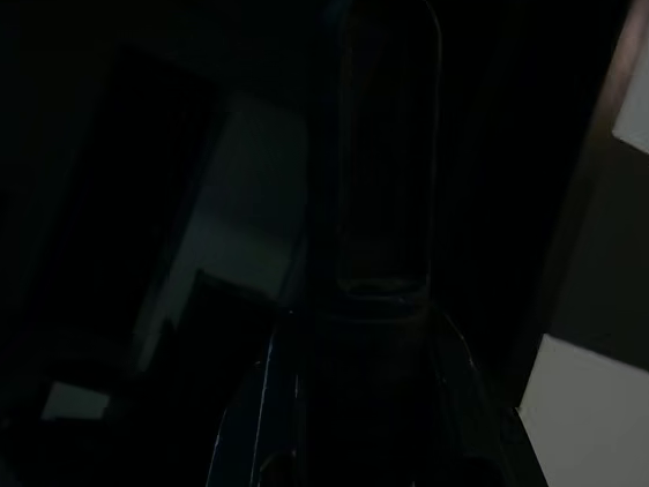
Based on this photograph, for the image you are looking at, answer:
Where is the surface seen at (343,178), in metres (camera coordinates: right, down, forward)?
(0.003, -0.010, 0.070)

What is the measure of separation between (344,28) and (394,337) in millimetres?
47

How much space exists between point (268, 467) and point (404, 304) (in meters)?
0.031

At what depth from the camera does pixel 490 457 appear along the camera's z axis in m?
0.063

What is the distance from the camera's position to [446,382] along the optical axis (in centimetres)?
7.3

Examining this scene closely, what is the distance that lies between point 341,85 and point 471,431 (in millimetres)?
52

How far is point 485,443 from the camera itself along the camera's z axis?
65mm

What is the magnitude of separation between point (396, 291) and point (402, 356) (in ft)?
0.034

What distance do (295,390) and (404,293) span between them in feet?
0.075

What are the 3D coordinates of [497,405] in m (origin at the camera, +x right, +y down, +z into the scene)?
(0.026, 0.024, 0.071)

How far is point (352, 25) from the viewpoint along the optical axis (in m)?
0.071

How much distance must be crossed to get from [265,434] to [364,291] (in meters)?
0.026

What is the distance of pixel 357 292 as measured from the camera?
7.4 cm

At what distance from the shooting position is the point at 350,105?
2.82 inches

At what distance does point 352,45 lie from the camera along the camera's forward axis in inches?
2.87

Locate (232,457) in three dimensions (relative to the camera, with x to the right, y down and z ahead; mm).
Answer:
(-12, 29, 63)

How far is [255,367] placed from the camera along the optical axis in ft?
0.252

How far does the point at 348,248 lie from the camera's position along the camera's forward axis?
0.077m
